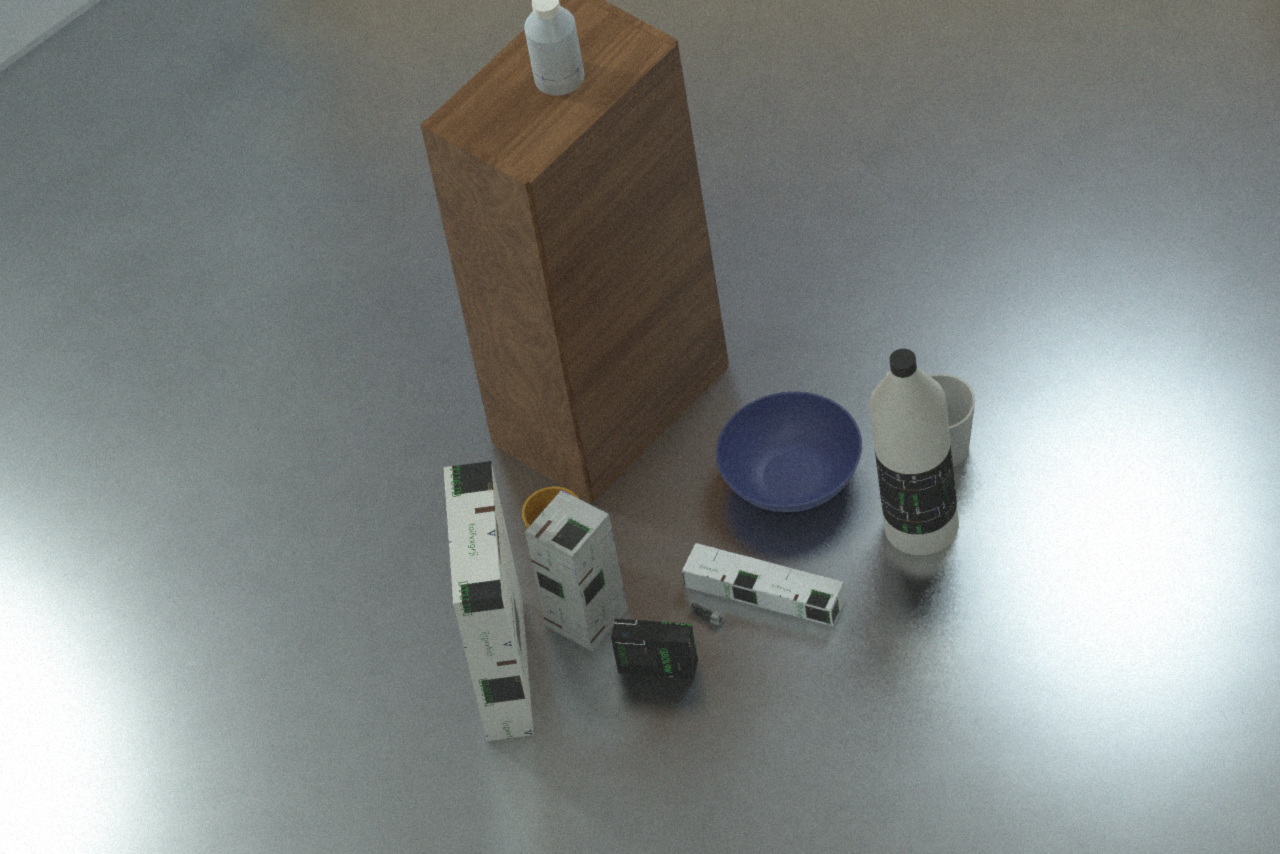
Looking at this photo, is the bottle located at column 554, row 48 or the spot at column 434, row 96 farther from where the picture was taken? The spot at column 434, row 96, it's more distant.
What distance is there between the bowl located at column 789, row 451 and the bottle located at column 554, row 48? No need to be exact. Just about 0.7 meters.
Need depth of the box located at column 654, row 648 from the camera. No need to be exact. Roughly 5.5 meters.
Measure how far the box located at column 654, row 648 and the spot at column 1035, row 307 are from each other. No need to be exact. Best guess: 0.7 meters.
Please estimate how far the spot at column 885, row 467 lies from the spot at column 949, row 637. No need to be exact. Best guess: 0.2 meters.
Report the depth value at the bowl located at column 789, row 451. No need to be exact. Estimated at 5.8 meters.
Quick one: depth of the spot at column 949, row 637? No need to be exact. Roughly 5.6 meters from the viewpoint.
